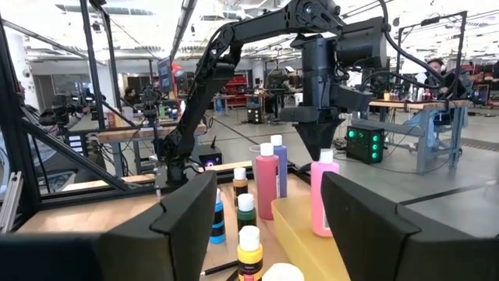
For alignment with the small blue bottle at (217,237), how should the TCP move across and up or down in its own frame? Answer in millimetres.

69 mm to the left; 281 mm down

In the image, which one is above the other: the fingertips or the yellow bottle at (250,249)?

the fingertips

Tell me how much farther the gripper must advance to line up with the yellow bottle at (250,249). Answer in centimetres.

15.9 cm

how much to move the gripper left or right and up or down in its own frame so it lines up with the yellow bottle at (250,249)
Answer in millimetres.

8 mm to the left; 192 mm down

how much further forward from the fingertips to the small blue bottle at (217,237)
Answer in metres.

0.279 m

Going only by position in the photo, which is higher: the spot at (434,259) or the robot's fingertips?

the robot's fingertips

